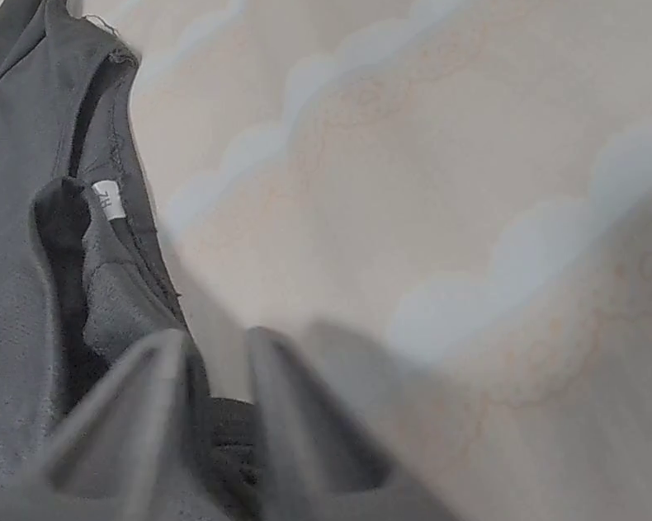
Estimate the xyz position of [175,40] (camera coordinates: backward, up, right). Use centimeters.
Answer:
(-17.0, 9.9, -6.7)

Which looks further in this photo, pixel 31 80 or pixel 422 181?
pixel 31 80

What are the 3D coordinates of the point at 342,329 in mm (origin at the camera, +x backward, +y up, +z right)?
(-111, -17, 4)

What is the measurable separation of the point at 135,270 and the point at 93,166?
0.063m

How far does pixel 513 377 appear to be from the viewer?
0.093 metres

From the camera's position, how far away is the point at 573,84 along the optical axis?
3.95 inches

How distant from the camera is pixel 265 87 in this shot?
140 mm

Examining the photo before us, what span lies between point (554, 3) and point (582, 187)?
56 millimetres

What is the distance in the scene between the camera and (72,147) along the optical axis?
0.545 feet

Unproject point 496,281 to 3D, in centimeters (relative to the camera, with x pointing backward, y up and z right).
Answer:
(-9.9, -0.6, 3.8)

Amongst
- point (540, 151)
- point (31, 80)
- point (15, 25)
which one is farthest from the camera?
point (15, 25)

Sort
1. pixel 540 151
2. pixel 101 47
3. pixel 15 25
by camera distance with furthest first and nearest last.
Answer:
pixel 15 25 > pixel 101 47 > pixel 540 151

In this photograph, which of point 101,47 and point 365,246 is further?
point 101,47

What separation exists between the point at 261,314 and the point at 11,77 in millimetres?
261

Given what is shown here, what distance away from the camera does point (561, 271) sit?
0.094 meters

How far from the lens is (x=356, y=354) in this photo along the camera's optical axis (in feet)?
0.354

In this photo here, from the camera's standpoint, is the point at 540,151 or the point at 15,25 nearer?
the point at 540,151

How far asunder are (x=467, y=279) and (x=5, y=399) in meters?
0.149

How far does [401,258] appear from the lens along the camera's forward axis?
109 millimetres

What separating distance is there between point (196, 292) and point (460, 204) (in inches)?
3.16

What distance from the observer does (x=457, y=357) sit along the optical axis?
9.9 centimetres

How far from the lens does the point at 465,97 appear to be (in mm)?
111

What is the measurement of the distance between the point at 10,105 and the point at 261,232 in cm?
21.9
